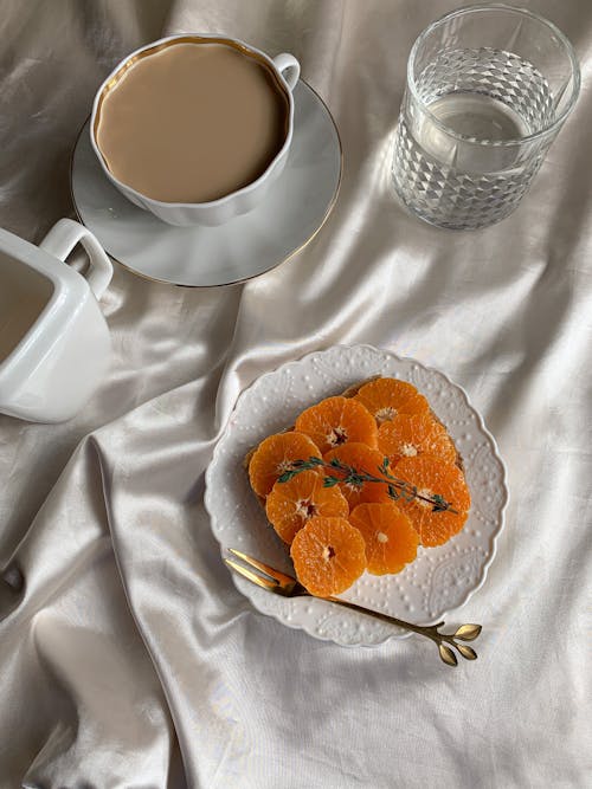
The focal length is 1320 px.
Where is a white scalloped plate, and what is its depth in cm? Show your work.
Pixel: (371, 592)
Edge pixels: (240, 395), (468, 596)
Span in pixels = √((468 − 240)² + (596 − 395)²) = 304 px
Actual span ≈ 16.3 cm
Depth = focal length × actual span ÷ span in pixels = 1320 × 16.3 ÷ 304 = 70.8 cm
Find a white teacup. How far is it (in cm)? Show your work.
Pixel: (230, 199)
Edge pixels: (166, 220), (244, 45)
Span in pixels = √((244 − 166)² + (220 − 45)²) = 192 px
Actual span ≈ 10.3 cm
Depth = focal length × actual span ÷ span in pixels = 1320 × 10.3 ÷ 192 = 70.8 cm
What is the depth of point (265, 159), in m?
0.708
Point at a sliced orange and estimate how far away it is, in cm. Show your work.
Pixel: (429, 487)
Edge pixels: (420, 456), (446, 541)
Span in pixels = √((446 − 420)² + (541 − 456)²) = 89 px
Actual span ≈ 4.6 cm
Depth = focal length × actual span ÷ span in pixels = 1320 × 4.6 ÷ 89 = 68.2 cm
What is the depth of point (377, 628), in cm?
68.6
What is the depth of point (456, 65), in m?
0.772
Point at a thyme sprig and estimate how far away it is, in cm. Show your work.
Pixel: (367, 478)
Edge pixels: (291, 464), (457, 511)
Span in pixels = √((457 − 291)² + (511 − 464)²) = 173 px
Actual span ≈ 8.8 cm
Depth = focal length × actual span ÷ span in pixels = 1320 × 8.8 ÷ 173 = 67.1 cm
